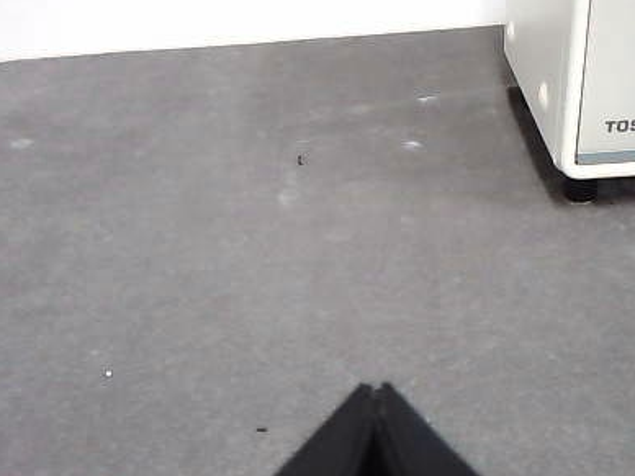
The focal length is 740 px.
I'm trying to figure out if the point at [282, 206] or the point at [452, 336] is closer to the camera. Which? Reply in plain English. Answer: Of the point at [282, 206] and the point at [452, 336], the one in front from the camera's view is the point at [452, 336].
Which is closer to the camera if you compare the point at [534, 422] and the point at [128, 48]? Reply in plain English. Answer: Between the point at [534, 422] and the point at [128, 48], the one that comes first in depth is the point at [534, 422].
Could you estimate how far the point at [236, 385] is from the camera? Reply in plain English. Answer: Measured from the camera, the point at [236, 385] is 31.1 cm away.
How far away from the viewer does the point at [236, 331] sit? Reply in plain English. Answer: The distance from the camera to the point at [236, 331] is 34.2 cm.
